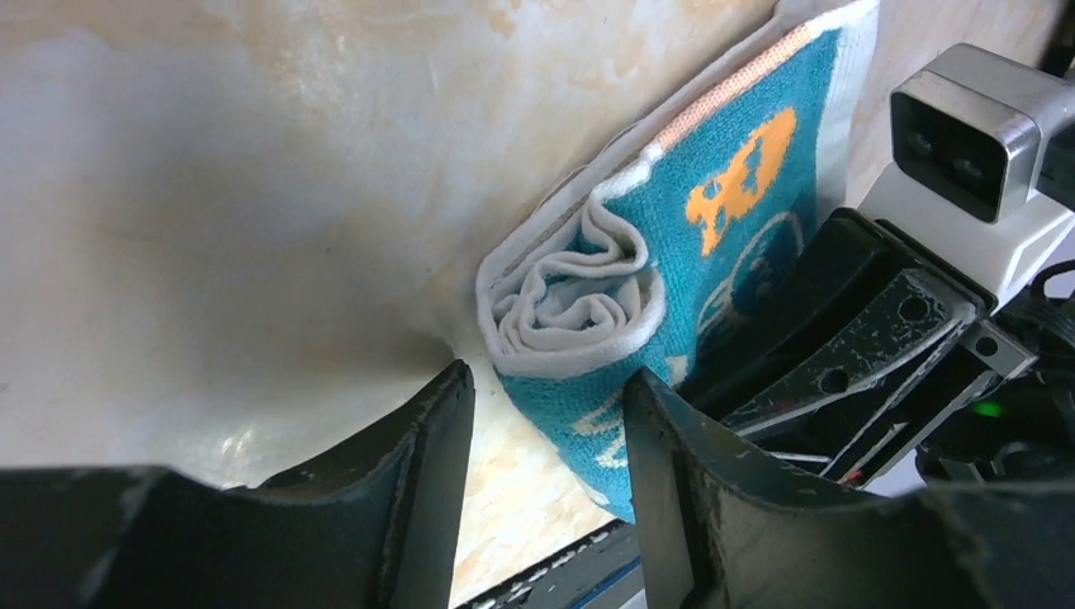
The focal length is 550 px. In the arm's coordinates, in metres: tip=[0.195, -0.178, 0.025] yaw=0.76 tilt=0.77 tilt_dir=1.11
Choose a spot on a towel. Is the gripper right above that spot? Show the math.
Towel: at (647, 259)
Where the gripper would land: (546, 375)
Gap right in the picture ≈ 0.026 m
Gap up in the picture ≈ 0.030 m
Picture right, in the arm's axes = (cos(yaw), sin(yaw)) = (cos(0.76), sin(0.76)) = (0.725, 0.689)
Picture up, in the arm's axes = (-sin(yaw), cos(yaw)) = (-0.689, 0.725)
Move = gap right * picture right + gap up * picture up = 0.026 * (0.725, 0.689) + 0.030 * (-0.689, 0.725) = (-0.002, 0.040) m
New position = tip + move = (0.195, -0.178) + (-0.002, 0.040) = (0.193, -0.138) m
Distance to move = sqrt((-0.002)^2 + 0.040^2) = 0.040 m
Lined up (within 0.02 m)? 0.040 >= 0.02, so no
